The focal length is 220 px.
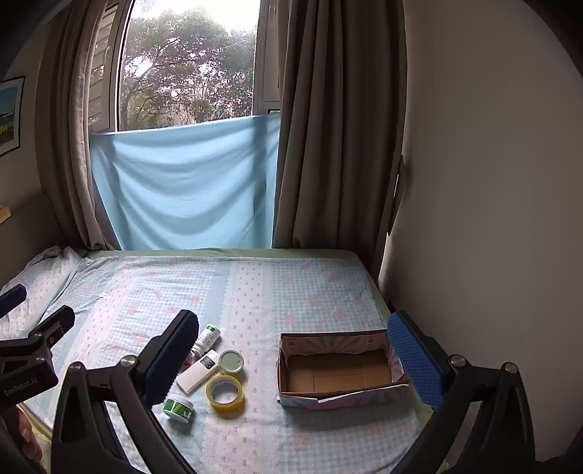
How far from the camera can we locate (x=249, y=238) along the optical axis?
1.291m

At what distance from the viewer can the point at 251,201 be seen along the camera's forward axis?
1.180 metres

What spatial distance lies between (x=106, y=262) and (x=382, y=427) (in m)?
1.359

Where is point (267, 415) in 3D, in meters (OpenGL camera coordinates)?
(-0.060, -0.409, -0.439)

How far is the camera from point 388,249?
1.061 m

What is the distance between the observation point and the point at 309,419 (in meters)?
0.429

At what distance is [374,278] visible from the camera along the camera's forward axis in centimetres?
113.7

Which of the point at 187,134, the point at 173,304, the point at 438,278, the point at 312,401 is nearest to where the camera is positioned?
the point at 312,401

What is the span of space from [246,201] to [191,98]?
0.659 m

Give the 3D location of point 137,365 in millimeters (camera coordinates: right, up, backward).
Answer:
(-58, -44, -60)

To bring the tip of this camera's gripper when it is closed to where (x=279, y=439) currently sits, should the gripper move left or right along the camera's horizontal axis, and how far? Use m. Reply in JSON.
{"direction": "left", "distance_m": 0.030}

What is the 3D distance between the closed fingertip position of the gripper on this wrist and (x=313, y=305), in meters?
0.664

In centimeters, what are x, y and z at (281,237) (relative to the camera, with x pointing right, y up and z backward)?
(-5.5, 6.0, -110.3)

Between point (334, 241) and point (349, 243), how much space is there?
89 millimetres

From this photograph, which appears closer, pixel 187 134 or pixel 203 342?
pixel 203 342

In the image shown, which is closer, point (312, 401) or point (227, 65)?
point (312, 401)

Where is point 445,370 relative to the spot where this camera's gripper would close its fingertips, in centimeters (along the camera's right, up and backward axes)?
(5.7, -0.9, 6.9)

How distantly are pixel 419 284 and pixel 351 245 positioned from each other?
43.6 cm

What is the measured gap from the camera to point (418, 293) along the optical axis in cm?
80.5

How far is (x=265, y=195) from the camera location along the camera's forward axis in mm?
1173

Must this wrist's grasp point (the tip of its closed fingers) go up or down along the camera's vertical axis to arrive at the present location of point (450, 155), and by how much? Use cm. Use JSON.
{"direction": "up", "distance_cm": 35.0}

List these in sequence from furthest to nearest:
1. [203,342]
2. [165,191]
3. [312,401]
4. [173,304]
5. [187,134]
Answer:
[165,191], [187,134], [173,304], [203,342], [312,401]

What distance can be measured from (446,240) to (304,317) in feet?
1.839

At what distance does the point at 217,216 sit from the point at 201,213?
9.4 cm

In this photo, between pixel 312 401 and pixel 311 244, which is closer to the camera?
pixel 312 401

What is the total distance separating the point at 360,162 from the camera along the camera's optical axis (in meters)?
0.927

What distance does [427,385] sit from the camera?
2.58 inches
